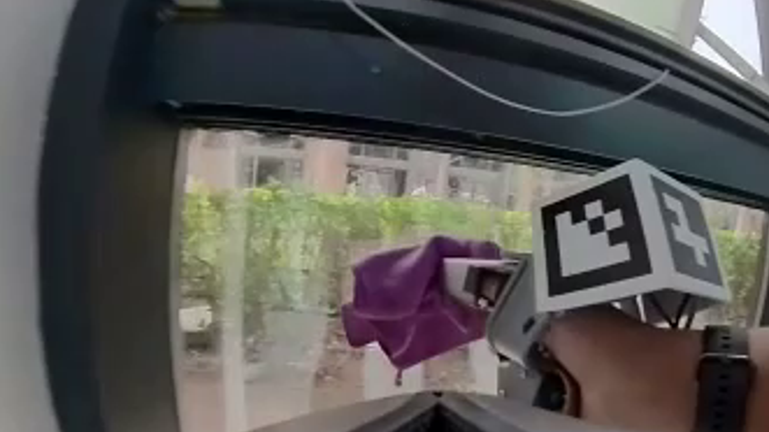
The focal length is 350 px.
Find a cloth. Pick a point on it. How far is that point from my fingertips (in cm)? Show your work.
Where the fingertips would meet: pixel (462, 387), depth ≈ 11.0 cm
Cloth: pixel (400, 305), depth ≈ 29.6 cm
Forward = object depth − fingertip depth = 29.6 − 11.0 = 18.6 cm
Right of the fingertips ≈ -4.0 cm
Down from the fingertips ≈ 1.5 cm
Total distance = √(forward² + right² + down²) = √(18.6² + (-4.0)² + 1.5²) = 19.1 cm
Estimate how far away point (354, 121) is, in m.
0.28
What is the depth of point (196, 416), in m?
0.29
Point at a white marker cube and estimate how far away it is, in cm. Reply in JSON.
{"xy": [628, 231], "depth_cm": 14.7}
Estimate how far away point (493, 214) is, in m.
0.37
